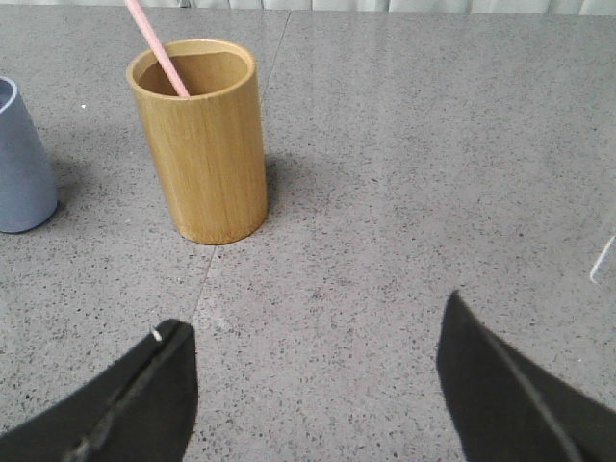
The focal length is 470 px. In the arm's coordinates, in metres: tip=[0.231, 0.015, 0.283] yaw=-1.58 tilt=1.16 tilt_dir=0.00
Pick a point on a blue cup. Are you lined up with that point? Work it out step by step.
Blue cup: pixel (29, 196)
Spot straight below the gripper: below the picture
Gap right in the picture ≈ -0.223 m
Gap up in the picture ≈ 0.216 m
Picture right, in the arm's axes = (cos(yaw), sin(yaw)) = (cos(-1.58), sin(-1.58)) = (-0.009, -1.000)
Picture up, in the arm's axes = (-sin(yaw), cos(yaw)) = (1.000, -0.009)
Move = gap right × picture right + gap up × picture up = -0.223 × (-0.009, -1.000) + 0.216 × (1.000, -0.009) = (0.218, 0.221) m
New position = tip + move = (0.231, 0.015) + (0.218, 0.221) = (0.449, 0.236) m
Length of the move = √(0.218² + 0.221²) = 0.310 m
Lined up (within 0.02 m)? 0.310 ≥ 0.02, so no
